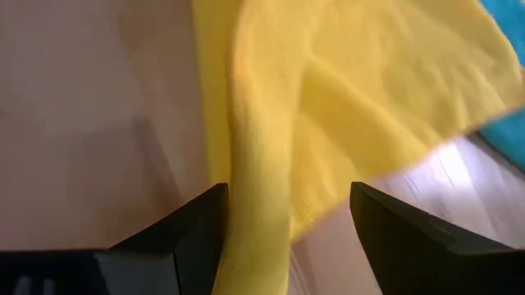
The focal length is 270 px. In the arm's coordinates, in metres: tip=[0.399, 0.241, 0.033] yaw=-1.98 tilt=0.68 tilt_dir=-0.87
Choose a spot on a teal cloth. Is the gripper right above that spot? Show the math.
Teal cloth: at (502, 133)
Going straight down, the gripper lands at: (271, 196)
Offset right in the image ≈ 0.227 m
Offset up in the image ≈ 0.062 m
Image right, in the arm's axes = (cos(yaw), sin(yaw)) = (cos(-1.98), sin(-1.98)) = (-0.398, -0.917)
Image up, in the arm's axes = (-sin(yaw), cos(yaw)) = (0.917, -0.398)
Move = offset right × image right + offset up × image up = 0.227 × (-0.398, -0.917) + 0.062 × (0.917, -0.398) = (-0.033, -0.233) m
Target = tip + move = (0.399, 0.241) + (-0.033, -0.233) = (0.366, 0.008) m
Length of the move = √((-0.033)² + (-0.233)²) = 0.235 m
Lined up (within 0.02 m)? 0.235 ≥ 0.02, so no
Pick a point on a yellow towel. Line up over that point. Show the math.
Yellow towel: at (347, 81)
Going straight down, the gripper lands at: (271, 196)
Offset right in the image ≈ 0.062 m
Offset up in the image ≈ 0.080 m
Image right, in the arm's axes = (cos(yaw), sin(yaw)) = (cos(-1.98), sin(-1.98)) = (-0.398, -0.917)
Image up, in the arm's axes = (-sin(yaw), cos(yaw)) = (0.917, -0.398)
Move = offset right × image right + offset up × image up = 0.062 × (-0.398, -0.917) + 0.080 × (0.917, -0.398) = (0.049, -0.089) m
Target = tip + move = (0.399, 0.241) + (0.049, -0.089) = (0.448, 0.152) m
Length of the move = √(0.049² + (-0.089)²) = 0.102 m
Lined up before moving (within 0.02 m)? 0.102 ≥ 0.02, so no
